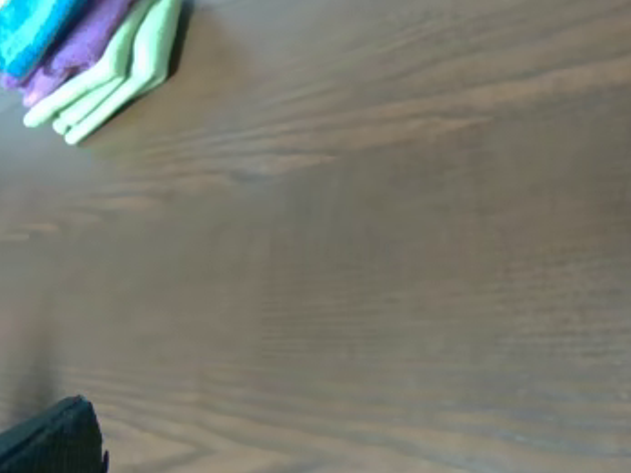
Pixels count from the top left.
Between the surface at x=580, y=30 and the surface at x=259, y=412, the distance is 266 mm.
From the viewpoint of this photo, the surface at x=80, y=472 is 96 mm away.
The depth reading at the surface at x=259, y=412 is 329 mm.
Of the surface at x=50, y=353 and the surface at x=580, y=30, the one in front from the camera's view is the surface at x=580, y=30.
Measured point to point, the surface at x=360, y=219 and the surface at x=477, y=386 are 122 mm apart.
